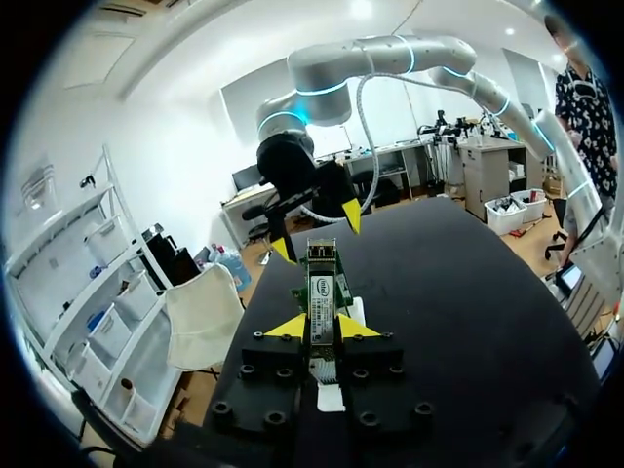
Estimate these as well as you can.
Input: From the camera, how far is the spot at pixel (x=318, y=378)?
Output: About 21.9 cm from the camera.
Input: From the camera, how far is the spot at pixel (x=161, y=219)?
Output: About 171.5 cm from the camera.
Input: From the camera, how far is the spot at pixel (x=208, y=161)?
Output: About 258.2 cm from the camera.
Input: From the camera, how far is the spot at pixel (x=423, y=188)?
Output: About 266.8 cm from the camera.
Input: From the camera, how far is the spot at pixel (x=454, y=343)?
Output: About 24.0 cm from the camera.
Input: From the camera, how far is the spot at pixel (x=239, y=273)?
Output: About 195.7 cm from the camera.
